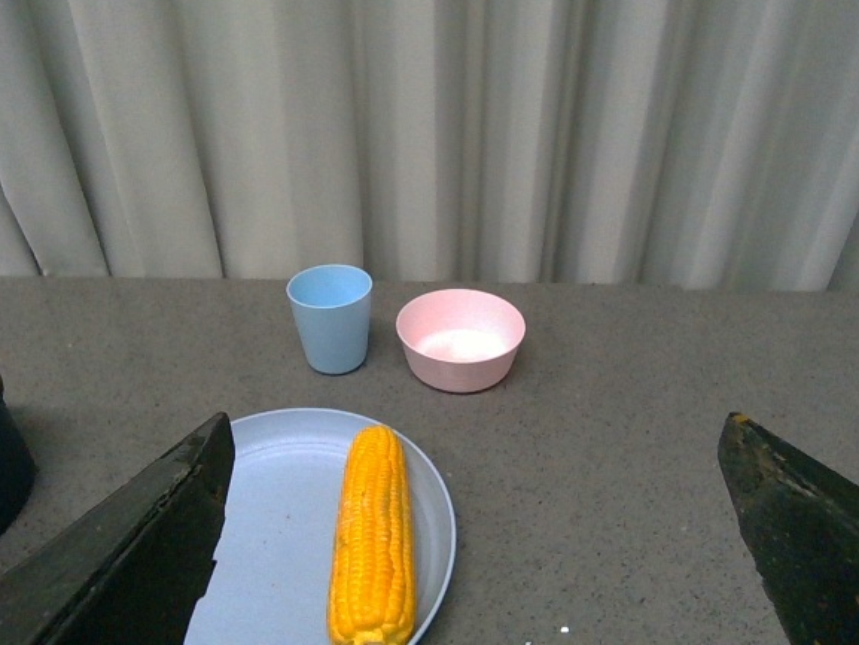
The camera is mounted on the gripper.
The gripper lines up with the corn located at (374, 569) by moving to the left.
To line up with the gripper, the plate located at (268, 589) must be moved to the right in this image.
